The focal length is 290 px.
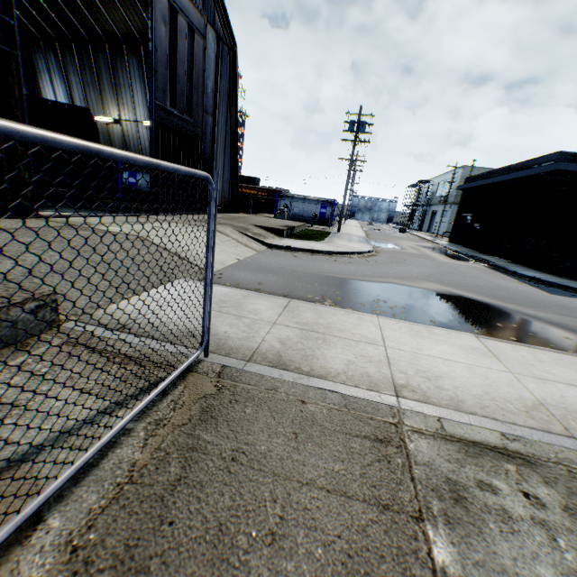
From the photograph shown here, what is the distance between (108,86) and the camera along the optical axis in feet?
73.7

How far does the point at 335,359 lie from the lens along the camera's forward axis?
159 inches

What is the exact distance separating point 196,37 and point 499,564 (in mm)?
21137

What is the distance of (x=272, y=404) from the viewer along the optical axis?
2.99 m

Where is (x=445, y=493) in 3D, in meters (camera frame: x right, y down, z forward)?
(1.23, 1.61, 2.26)

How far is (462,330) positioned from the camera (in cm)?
642

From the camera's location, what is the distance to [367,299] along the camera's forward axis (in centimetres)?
772

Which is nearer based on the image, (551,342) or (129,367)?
(129,367)

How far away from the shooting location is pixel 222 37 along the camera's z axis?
1808 cm

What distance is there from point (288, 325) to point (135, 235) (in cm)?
603

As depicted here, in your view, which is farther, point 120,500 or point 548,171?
point 548,171

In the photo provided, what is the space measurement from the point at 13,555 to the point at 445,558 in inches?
99.0

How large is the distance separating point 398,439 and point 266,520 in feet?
4.80

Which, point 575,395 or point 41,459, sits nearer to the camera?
point 41,459

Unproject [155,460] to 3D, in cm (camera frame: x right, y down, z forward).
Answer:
(-102, 132, 221)

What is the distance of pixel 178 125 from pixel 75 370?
15.7 metres

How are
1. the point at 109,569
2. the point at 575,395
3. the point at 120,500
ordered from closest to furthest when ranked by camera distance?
the point at 109,569
the point at 120,500
the point at 575,395

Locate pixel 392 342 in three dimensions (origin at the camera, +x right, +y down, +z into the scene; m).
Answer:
(1.75, 0.90, 4.85)

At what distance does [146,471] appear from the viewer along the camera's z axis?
211 centimetres

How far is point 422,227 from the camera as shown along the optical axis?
57.1 metres

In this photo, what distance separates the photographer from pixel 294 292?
7480mm

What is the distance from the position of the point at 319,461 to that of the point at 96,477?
1656 millimetres

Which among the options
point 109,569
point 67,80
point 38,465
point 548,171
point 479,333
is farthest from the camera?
point 67,80
